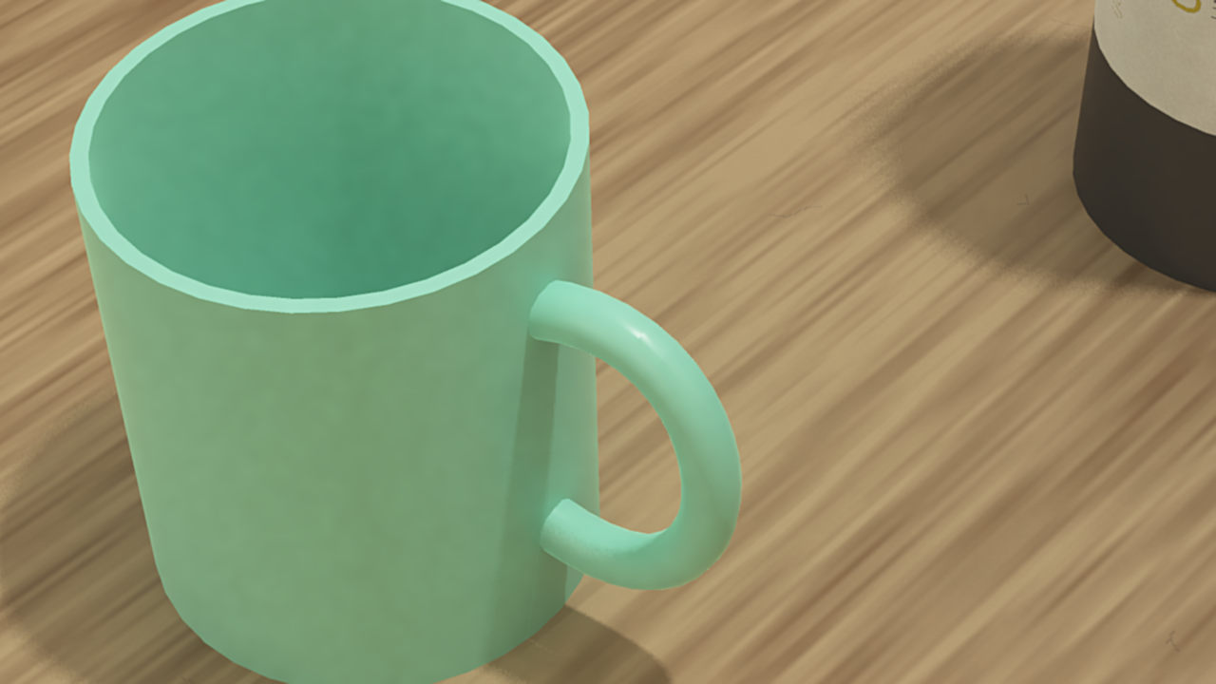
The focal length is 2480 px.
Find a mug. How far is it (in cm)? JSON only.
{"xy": [392, 408], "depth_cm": 39.4}
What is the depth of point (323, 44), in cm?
44.4
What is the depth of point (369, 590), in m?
0.42
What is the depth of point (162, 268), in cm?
38.5
